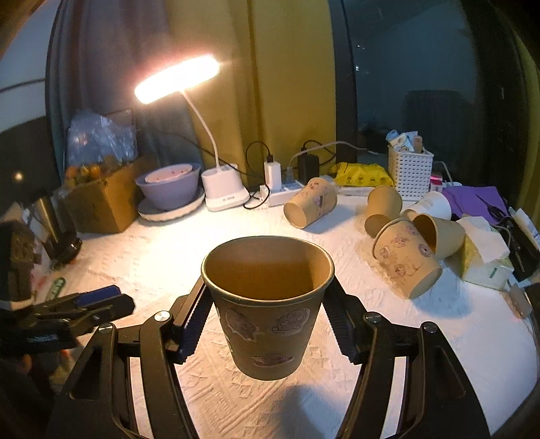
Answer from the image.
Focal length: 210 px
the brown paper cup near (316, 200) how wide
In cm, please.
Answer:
5.8cm
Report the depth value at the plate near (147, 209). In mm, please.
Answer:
438mm
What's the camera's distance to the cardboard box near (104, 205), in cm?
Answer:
34.6cm
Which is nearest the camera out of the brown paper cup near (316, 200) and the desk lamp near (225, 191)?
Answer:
The brown paper cup
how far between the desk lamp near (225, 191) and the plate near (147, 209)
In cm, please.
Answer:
19.9cm
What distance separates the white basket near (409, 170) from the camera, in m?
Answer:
0.372m
